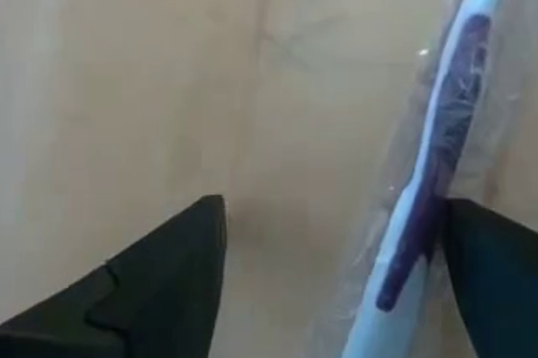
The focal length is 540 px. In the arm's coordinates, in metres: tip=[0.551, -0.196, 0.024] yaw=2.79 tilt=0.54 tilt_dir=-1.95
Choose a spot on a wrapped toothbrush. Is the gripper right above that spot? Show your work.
Wrapped toothbrush: pixel (448, 122)
Spot straight below the gripper: (336, 220)
Error right in the picture ~ 0.020 m
Error up in the picture ~ 0.018 m
Picture right, in the arm's axes = (cos(yaw), sin(yaw)) = (cos(2.79), sin(2.79)) = (-0.939, 0.344)
Picture up, in the arm's axes = (-sin(yaw), cos(yaw)) = (-0.344, -0.939)
Move = error right * picture right + error up * picture up = 0.020 * (-0.939, 0.344) + 0.018 * (-0.344, -0.939) = (-0.025, -0.010) m
Target = tip + move = (0.551, -0.196) + (-0.025, -0.010) = (0.526, -0.206) m
Distance to move = sqrt((-0.025)**2 + (-0.010)**2) = 0.027 m
Lined up (within 0.02 m)? 0.027 >= 0.02, so no
